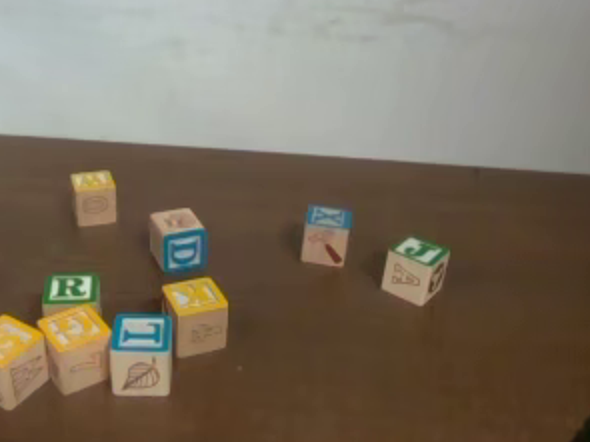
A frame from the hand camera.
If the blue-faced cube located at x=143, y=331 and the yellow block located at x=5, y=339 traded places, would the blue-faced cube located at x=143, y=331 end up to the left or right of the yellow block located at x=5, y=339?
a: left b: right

a

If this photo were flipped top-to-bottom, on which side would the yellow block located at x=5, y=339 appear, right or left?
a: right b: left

b

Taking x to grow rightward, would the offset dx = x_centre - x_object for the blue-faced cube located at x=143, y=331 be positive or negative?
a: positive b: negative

a

